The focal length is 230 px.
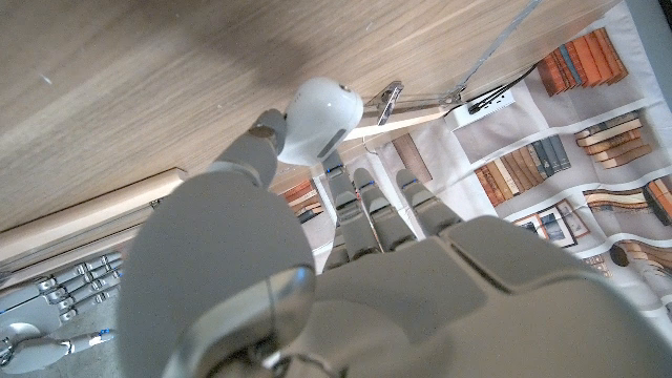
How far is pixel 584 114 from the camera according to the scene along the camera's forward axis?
550 mm

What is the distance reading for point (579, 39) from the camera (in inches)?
21.59

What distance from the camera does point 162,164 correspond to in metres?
0.215

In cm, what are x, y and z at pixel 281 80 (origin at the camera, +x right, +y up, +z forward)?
(-3.5, 7.5, 16.8)

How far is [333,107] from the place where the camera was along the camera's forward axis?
124 mm

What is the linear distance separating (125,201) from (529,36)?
0.499 meters

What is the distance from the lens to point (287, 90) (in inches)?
7.26

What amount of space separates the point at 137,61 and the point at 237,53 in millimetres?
46

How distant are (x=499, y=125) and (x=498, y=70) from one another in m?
0.269

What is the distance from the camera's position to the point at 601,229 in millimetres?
581

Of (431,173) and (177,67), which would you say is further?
(431,173)

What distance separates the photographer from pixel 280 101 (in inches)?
7.67

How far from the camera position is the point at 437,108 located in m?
0.446

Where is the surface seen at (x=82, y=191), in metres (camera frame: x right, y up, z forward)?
(-0.213, 0.002, 0.201)

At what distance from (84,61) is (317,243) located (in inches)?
26.00

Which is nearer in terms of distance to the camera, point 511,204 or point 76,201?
point 76,201

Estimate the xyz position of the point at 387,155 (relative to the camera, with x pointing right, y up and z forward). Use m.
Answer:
(0.168, 0.104, 0.682)

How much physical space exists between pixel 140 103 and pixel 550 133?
0.812 m

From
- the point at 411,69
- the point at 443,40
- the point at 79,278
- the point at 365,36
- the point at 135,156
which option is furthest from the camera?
the point at 79,278

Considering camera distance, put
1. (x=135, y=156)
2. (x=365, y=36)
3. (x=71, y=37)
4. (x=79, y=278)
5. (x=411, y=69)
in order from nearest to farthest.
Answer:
(x=71, y=37) < (x=365, y=36) < (x=135, y=156) < (x=411, y=69) < (x=79, y=278)

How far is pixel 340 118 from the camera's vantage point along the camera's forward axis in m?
0.128

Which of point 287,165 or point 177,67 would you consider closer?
point 177,67

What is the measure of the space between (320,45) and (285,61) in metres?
0.025
